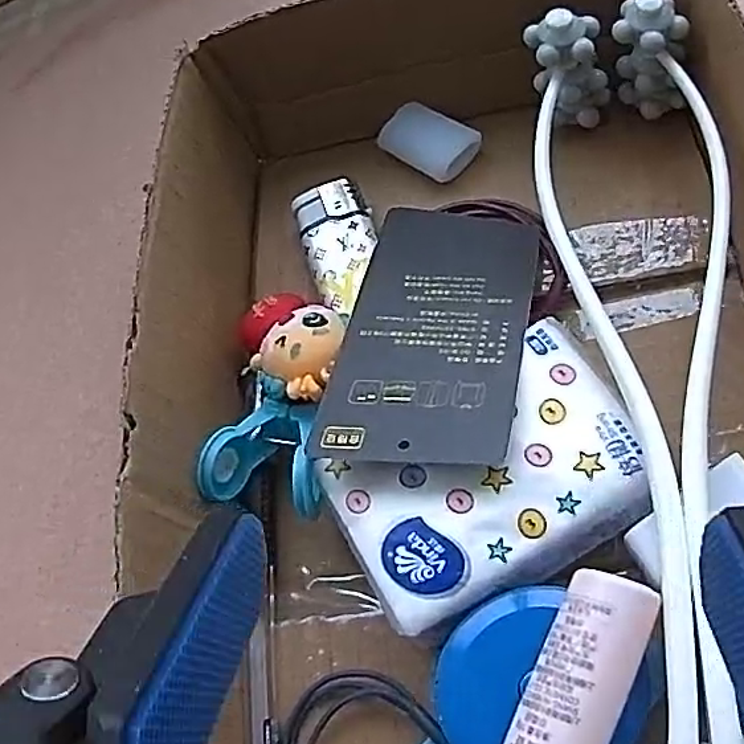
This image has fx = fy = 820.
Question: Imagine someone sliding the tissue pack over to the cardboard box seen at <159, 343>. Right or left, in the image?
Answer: Left

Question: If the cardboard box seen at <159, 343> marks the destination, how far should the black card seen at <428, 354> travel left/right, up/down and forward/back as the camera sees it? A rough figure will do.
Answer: 69 mm left, 2 mm up, 6 mm back

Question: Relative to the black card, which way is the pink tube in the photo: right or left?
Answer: Right

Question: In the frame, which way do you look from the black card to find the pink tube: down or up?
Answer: Down

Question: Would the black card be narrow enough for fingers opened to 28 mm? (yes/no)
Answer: No

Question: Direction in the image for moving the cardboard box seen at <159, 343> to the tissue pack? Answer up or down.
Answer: Down

